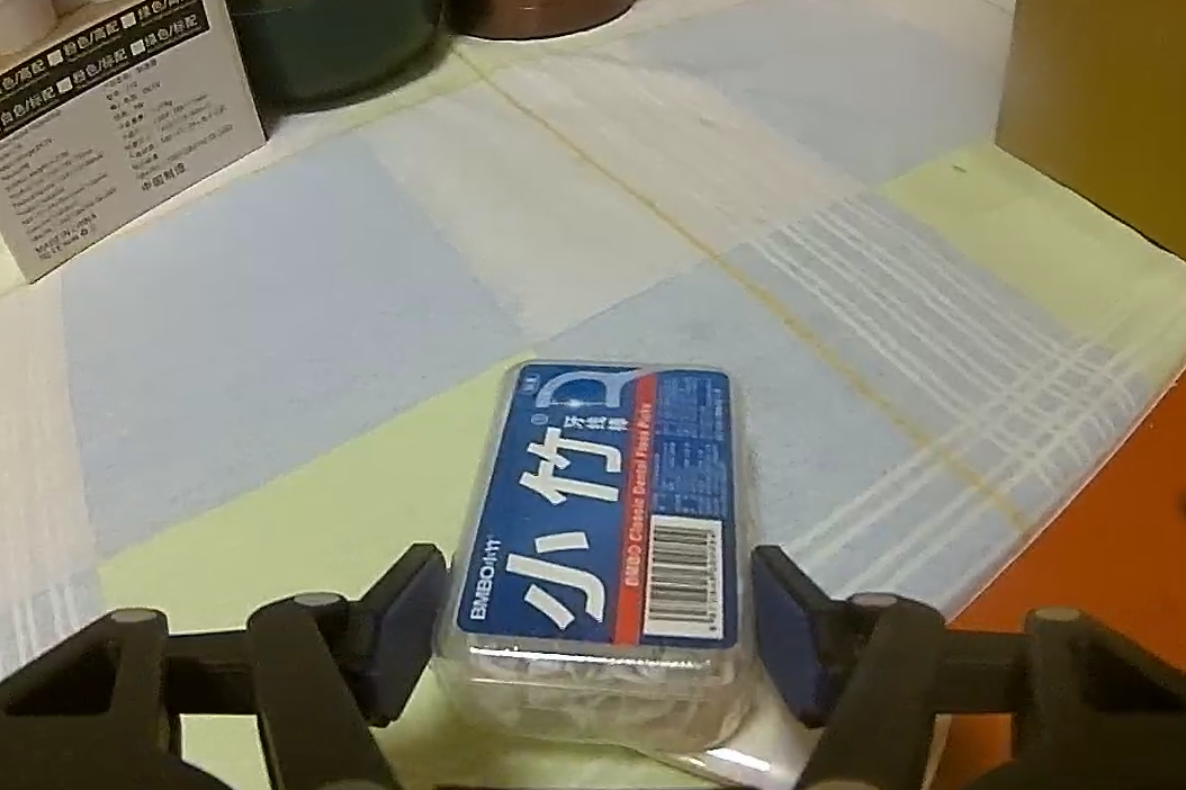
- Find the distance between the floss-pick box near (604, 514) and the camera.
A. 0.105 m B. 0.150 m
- B
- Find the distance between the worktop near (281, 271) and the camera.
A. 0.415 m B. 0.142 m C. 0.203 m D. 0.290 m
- D
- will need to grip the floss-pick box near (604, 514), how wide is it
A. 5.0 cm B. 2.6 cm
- A
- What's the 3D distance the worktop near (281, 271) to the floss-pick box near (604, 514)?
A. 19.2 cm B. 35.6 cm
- A
